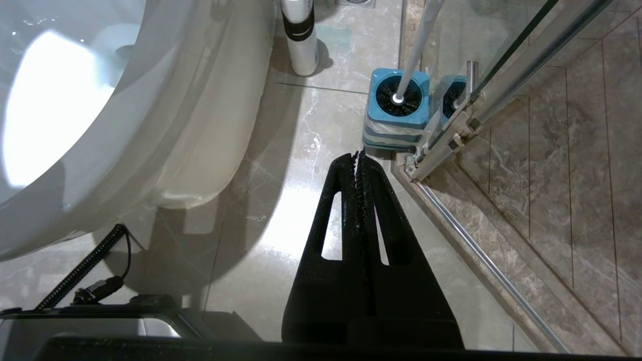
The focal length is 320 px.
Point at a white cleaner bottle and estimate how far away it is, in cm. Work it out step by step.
Pixel: (299, 44)
Edges: (287, 38), (315, 35)
Size in pixels = √((315 - 287)² + (38 - 35)²) = 28 px
Physical size ≈ 5.4 cm
Depth = focal length · physical size / size in pixels = 320 · 5.4 / 28 = 61.7 cm
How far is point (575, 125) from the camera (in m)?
0.65
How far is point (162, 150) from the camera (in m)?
0.36
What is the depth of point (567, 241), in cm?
60.1
